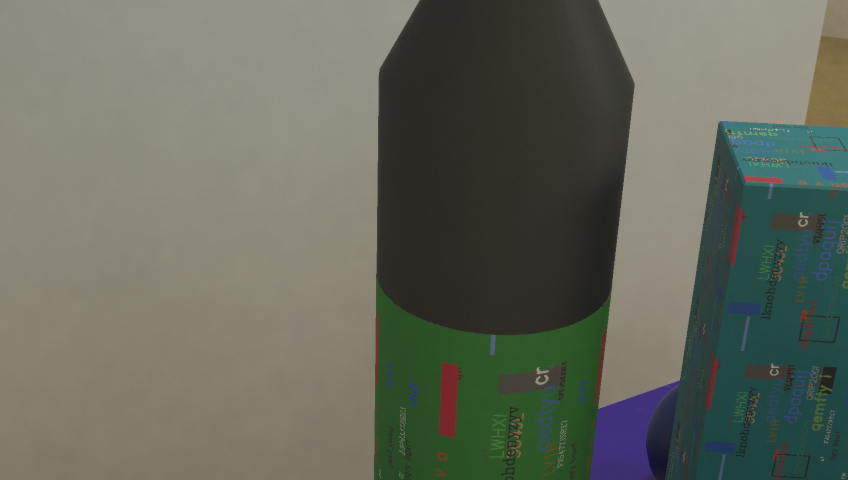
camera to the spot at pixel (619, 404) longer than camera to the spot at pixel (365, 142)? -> no
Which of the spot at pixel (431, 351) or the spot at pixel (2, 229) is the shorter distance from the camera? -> The spot at pixel (431, 351) is the nearer one.
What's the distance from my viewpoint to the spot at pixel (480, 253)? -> It's roughly 39.9cm from the lens.
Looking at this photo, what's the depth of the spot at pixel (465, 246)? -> Roughly 39.9cm.
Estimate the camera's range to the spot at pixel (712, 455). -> Somewhere near 43.4cm.
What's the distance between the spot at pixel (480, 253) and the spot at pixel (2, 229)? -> About 38.6cm.
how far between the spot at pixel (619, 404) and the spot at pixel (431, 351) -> Close to 25.1cm.
